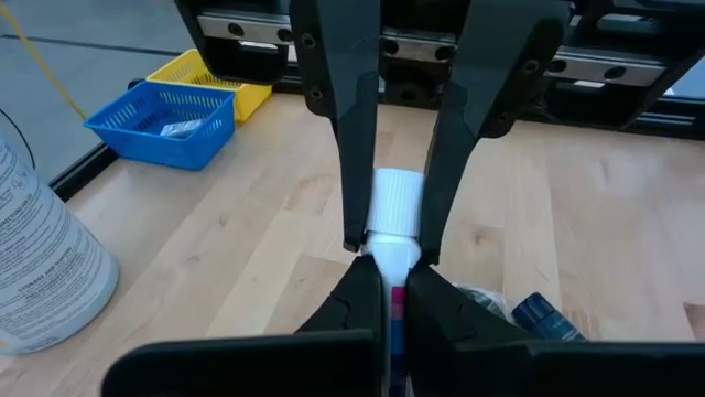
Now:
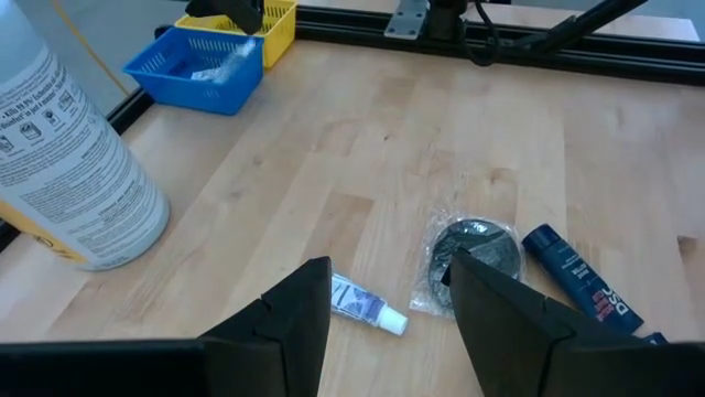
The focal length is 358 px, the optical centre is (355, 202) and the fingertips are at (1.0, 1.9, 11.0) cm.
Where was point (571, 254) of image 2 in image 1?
[568, 329]
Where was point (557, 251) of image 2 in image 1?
[553, 326]
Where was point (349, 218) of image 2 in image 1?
[319, 287]
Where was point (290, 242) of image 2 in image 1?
[252, 314]
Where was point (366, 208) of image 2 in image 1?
[338, 275]
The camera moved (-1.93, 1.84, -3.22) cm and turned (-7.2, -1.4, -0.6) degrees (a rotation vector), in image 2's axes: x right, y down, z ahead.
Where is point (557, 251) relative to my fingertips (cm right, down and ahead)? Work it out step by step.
In image 1: (553, 326)
Lens distortion: small
Corrected for the turn = (553, 326) rotated by (7.2, 1.4, 0.6) degrees = (556, 281)
Disparity in y = 281 - 251 = 30 px
Pixels from centre = 281 - 202 = 79 px
Depth = (focal length · move down - pixels from centre · move ahead) / disparity = (358 · 1.84 - 79 · (-3.22)) / 30 = (658.72 - (-254.38)) / 30 = 913.1 / 30 = 30.4 cm
Right of the camera ≈ 17.4 cm
Down from the camera ≈ 4.3 cm
From the fingertips = (right, down, depth) - fingertips = (17.4, 4.3, 30.4) - (1.0, 1.9, 11.0) = (16.4, 2.4, 19.4) cm
Between the fingers? no
